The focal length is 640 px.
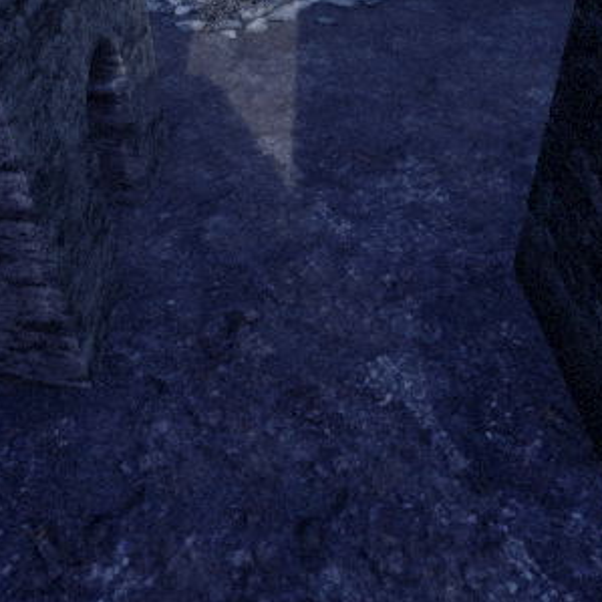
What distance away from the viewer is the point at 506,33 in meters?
9.11

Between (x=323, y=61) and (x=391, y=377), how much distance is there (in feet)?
17.6

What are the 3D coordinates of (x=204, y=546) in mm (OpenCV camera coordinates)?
(-596, 1391, 4024)

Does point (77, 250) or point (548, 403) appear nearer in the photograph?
point (77, 250)

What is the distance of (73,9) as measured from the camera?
3.98 meters

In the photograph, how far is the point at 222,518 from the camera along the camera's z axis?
4143 mm

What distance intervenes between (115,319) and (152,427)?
111 centimetres

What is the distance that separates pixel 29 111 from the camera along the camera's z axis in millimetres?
3382

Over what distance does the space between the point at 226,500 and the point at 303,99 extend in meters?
5.23

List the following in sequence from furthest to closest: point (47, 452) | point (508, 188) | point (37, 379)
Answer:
point (508, 188)
point (37, 379)
point (47, 452)

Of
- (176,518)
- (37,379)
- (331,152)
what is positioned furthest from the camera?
(331,152)

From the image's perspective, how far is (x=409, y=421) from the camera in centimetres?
465

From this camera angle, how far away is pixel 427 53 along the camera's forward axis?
8711 mm

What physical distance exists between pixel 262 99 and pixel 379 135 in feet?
5.43

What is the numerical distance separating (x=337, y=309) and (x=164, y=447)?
176 cm

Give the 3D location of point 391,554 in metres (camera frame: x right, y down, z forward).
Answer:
(0.47, 1.37, 4.04)

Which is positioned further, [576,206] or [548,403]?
[548,403]

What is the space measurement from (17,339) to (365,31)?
720 centimetres

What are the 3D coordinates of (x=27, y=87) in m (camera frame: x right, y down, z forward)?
(-1.55, -1.20, 3.33)

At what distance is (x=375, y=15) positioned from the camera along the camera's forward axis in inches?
385

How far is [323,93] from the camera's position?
7.95m

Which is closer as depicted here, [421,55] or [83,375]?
[83,375]

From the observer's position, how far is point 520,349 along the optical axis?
509cm
